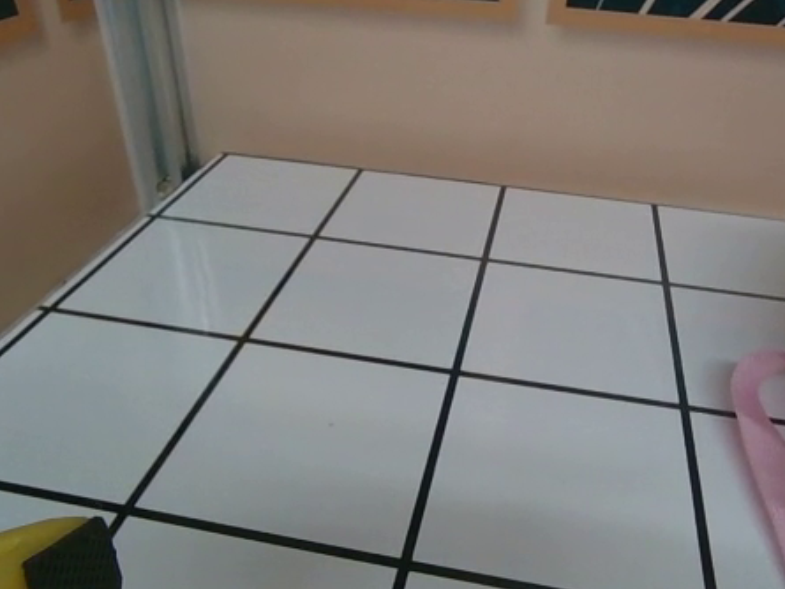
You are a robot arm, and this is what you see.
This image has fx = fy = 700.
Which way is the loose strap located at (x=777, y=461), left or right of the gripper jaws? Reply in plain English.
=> Aligning the TCP with the loose strap located at (x=777, y=461) requires a shift to the right.
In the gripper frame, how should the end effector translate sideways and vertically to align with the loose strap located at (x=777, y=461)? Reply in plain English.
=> To center the loose strap located at (x=777, y=461) on the tool axis, the gripper moves 128 mm right and 104 mm down.
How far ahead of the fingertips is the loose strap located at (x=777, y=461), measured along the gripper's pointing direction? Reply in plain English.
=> For the fingertips to be even with the loose strap located at (x=777, y=461), the arm must advance 149 mm.
